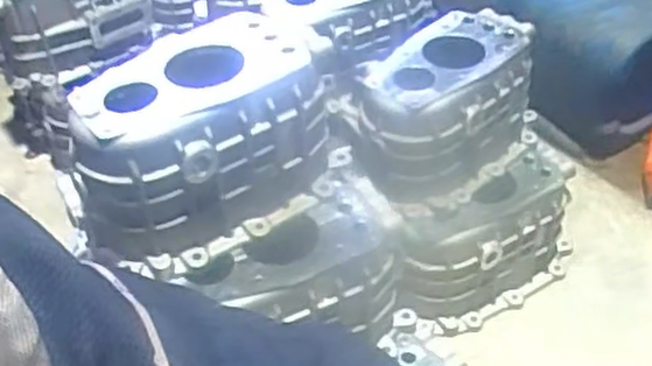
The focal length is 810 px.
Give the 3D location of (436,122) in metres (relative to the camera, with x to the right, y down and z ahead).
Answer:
(0.141, -0.077, 1.053)

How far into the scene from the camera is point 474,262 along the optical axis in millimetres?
1091

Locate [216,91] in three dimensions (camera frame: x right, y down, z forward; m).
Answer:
(-0.105, -0.088, 0.769)

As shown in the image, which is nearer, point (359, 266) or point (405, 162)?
point (359, 266)

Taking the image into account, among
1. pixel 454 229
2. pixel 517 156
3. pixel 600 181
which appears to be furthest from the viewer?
pixel 600 181

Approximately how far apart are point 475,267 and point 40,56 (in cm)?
78.9

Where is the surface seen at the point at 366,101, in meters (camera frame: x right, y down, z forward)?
(0.052, -0.106, 1.062)

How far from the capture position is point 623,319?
1.196 metres

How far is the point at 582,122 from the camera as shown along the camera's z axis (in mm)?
1404

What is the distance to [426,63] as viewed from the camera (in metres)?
1.103

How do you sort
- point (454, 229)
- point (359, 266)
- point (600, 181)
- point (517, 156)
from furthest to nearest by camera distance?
point (600, 181), point (517, 156), point (454, 229), point (359, 266)

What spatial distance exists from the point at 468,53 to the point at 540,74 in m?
0.355

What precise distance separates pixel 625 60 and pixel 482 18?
0.330m

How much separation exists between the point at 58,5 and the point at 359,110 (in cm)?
57.8

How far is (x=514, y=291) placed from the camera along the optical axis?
3.891ft

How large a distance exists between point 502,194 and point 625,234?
292mm

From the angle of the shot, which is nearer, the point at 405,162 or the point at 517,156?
the point at 405,162

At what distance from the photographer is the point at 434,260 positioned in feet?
3.487

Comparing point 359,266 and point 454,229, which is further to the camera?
point 454,229

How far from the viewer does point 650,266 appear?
1.268 meters

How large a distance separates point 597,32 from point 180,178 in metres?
0.878

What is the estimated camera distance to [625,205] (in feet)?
4.444

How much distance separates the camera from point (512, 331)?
1.168m
